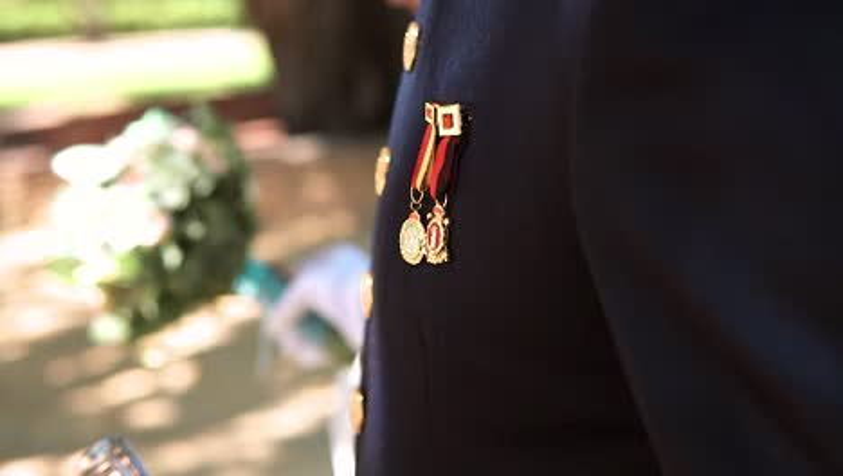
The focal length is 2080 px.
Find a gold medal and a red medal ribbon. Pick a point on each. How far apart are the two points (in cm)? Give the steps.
Gold medal: at (436, 237), depth ≈ 87.0 cm
Red medal ribbon: at (424, 159), depth ≈ 88.4 cm
Gap in the image plane ≈ 3.3 cm
Depth gap = 88.4 - 87.0 = 1.4 cm
Distance = √(gap in the image plane² + depth gap²) = √(3.3² + 1.4²) = 3.6 cm
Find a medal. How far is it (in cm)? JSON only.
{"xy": [418, 195], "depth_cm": 89.3}
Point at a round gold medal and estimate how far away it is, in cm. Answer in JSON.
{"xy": [413, 240], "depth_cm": 89.0}
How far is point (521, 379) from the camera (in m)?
0.850
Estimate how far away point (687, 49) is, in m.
0.729
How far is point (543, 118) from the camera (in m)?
0.795
